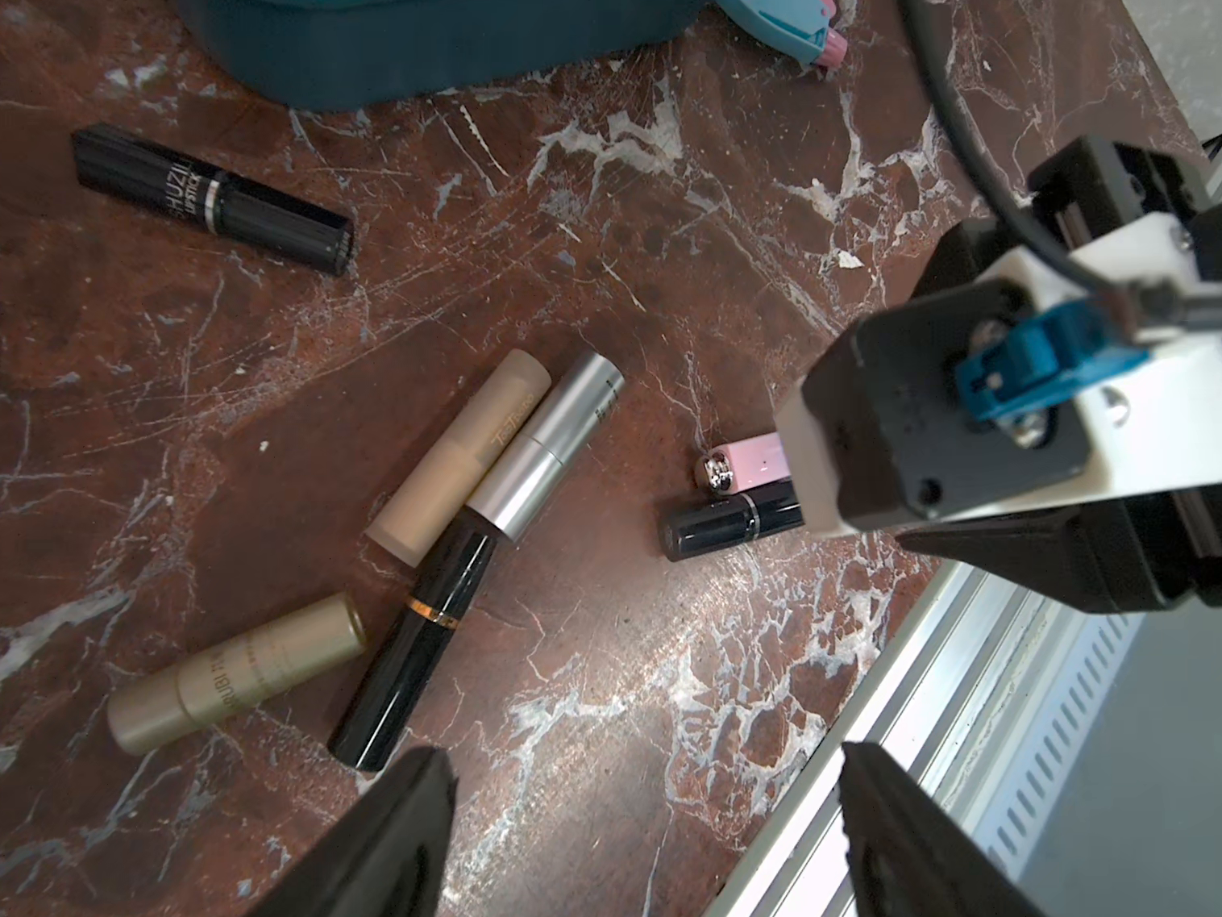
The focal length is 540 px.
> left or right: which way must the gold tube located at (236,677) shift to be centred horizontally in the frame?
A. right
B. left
A
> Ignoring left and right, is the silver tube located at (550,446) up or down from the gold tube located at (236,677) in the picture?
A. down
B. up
B
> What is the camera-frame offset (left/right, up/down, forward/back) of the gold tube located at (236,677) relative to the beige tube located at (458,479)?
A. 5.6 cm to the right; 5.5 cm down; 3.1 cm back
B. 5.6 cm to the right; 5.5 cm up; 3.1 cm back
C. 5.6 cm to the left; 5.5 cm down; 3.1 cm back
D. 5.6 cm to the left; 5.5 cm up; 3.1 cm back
C
